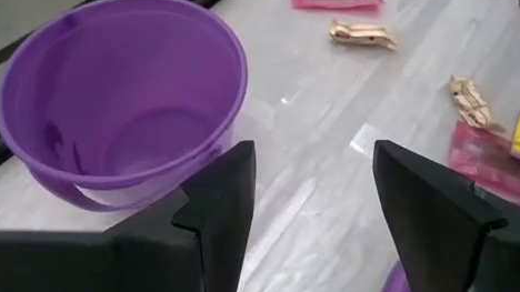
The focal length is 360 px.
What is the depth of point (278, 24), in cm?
41.9
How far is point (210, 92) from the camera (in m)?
0.303
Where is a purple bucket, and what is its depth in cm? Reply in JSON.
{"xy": [126, 79], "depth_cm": 29.6}
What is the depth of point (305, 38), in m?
0.409
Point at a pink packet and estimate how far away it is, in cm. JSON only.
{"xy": [481, 159], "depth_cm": 33.0}
